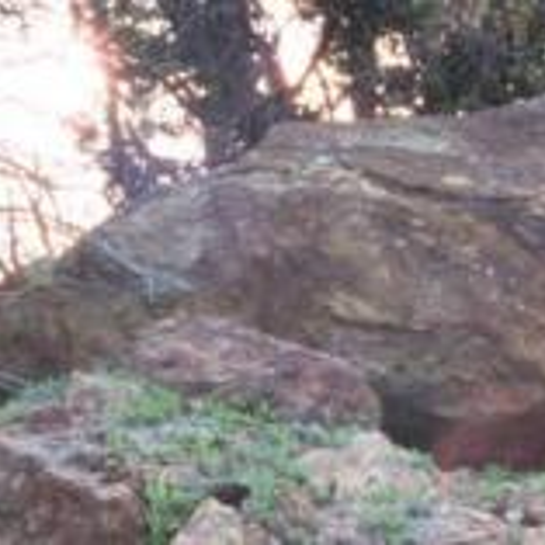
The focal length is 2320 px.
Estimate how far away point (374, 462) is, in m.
6.473
